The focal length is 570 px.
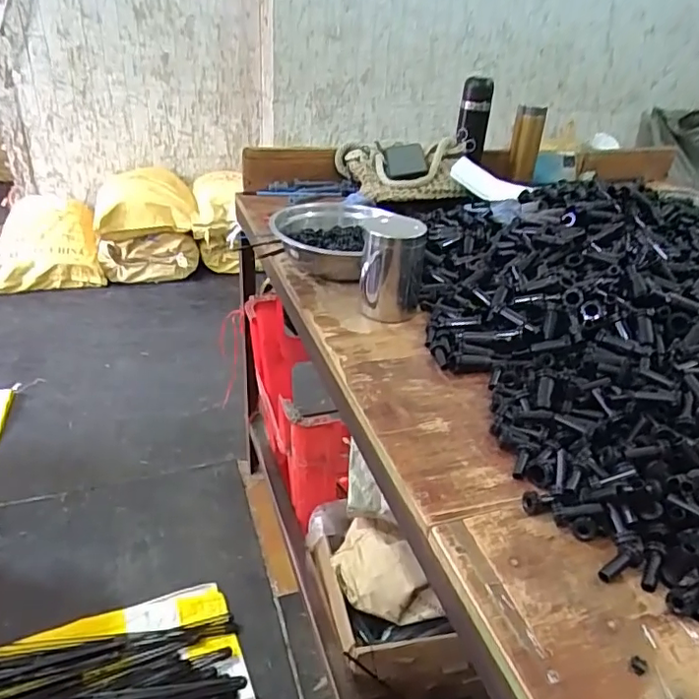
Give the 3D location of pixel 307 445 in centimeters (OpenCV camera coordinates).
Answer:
(-7.2, 16.6, 97.9)

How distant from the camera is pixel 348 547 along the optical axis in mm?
991

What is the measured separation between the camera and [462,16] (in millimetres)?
2442

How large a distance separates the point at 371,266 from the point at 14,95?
90.68 inches

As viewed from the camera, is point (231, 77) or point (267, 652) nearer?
point (267, 652)

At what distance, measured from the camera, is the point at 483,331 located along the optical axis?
2.220 feet

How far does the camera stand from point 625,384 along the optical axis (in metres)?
0.56

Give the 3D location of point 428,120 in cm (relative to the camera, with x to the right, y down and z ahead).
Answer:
(35.0, -101.2, 250.4)

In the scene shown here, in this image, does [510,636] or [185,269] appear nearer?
[510,636]

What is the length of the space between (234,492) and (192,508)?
106 mm

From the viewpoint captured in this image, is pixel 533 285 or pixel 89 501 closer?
pixel 533 285

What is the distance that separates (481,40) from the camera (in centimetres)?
249.7

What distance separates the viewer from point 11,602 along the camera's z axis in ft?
3.78

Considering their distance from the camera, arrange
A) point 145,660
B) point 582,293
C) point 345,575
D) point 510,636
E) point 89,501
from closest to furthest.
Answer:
point 510,636
point 582,293
point 345,575
point 145,660
point 89,501

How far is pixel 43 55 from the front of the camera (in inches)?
85.87

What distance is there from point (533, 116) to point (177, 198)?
1.57 metres

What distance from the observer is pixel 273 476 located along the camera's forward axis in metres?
1.26

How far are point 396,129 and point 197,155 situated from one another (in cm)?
90.7

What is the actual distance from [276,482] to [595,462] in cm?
86.4

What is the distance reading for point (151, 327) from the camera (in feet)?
6.65

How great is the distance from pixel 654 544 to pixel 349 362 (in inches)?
13.48

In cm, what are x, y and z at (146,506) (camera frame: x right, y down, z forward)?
(-48.6, 37.5, 135.2)

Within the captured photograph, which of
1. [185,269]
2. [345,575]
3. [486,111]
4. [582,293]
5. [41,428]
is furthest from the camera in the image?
[185,269]
